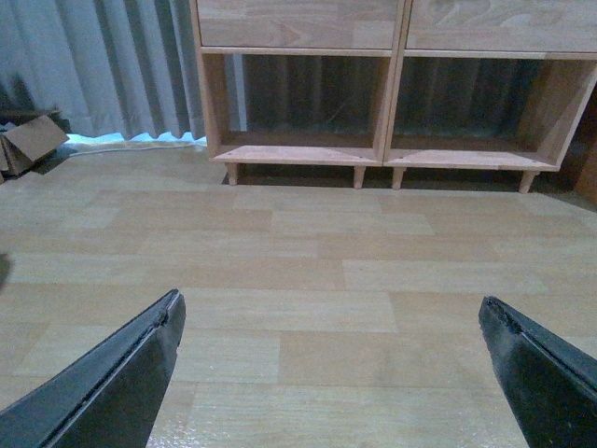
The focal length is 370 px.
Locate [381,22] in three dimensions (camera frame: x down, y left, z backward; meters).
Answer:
(-0.579, -0.236, -1.038)

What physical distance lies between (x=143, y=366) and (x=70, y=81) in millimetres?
1929

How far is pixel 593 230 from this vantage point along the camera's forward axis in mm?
1117

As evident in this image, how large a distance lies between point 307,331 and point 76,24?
5.103 ft

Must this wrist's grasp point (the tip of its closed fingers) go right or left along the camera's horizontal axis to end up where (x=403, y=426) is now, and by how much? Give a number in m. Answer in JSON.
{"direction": "right", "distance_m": 0.162}

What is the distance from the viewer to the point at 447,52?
108.3 centimetres

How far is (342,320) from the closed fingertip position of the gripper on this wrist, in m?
0.722

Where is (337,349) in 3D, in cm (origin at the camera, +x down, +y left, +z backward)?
(23.6, -7.7, -73.1)

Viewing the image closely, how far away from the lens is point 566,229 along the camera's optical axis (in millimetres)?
1120

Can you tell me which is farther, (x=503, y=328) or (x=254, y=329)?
(x=254, y=329)

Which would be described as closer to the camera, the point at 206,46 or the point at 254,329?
the point at 254,329

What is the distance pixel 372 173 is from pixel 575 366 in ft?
4.656

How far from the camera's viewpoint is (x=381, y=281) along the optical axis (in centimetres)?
90.3

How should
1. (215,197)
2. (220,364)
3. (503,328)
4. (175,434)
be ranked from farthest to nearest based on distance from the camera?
1. (215,197)
2. (220,364)
3. (175,434)
4. (503,328)

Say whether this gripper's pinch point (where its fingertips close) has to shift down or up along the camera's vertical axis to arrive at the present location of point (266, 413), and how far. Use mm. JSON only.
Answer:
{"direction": "down", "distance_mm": 285}

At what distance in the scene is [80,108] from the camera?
1676mm

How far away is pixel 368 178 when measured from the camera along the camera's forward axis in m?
1.407

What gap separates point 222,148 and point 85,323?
0.813m

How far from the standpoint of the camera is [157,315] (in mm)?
86

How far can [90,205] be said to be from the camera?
1186 millimetres

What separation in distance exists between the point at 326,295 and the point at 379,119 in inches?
29.00

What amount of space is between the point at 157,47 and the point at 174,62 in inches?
3.45

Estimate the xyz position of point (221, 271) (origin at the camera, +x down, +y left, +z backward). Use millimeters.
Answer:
(104, 190, -924)

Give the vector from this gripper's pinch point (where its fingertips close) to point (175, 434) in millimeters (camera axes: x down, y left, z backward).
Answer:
(302, 202, -481)

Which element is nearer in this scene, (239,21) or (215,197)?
(239,21)

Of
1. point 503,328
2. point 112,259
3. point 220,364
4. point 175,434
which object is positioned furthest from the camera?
point 112,259

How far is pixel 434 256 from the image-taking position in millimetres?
988
